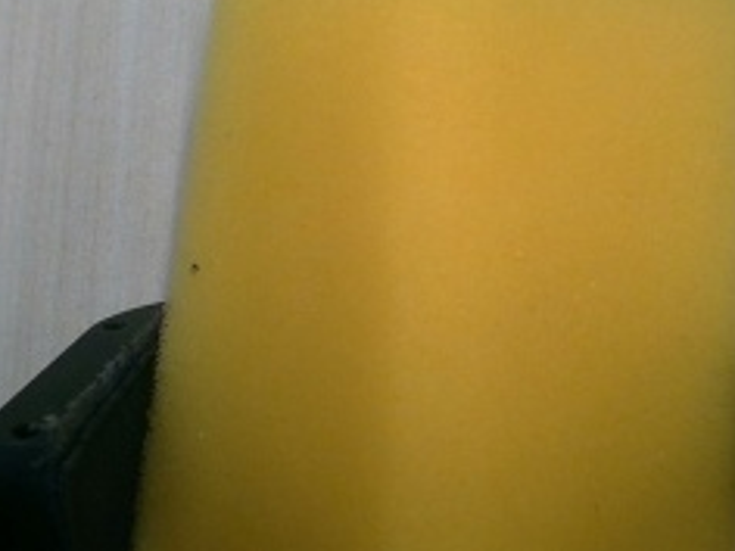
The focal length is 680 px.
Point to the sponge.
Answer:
(446,312)

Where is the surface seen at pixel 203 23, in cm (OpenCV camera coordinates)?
(-3.0, -4.6, 12.5)

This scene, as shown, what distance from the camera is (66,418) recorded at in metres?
0.066

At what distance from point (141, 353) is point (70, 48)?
0.235 ft

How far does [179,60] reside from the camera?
12.3cm

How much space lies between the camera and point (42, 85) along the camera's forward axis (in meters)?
0.123

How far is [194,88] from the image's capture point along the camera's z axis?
0.401 ft

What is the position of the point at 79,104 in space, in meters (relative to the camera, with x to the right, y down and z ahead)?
(-0.051, -0.030, 0.122)

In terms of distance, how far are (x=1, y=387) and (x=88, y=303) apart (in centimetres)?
2.0

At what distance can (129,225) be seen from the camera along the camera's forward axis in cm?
11.8

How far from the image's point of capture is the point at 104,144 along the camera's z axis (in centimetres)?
12.1

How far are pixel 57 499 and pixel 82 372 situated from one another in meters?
0.016

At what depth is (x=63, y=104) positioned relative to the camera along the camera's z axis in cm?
12.2

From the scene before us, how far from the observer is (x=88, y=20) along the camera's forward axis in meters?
0.125
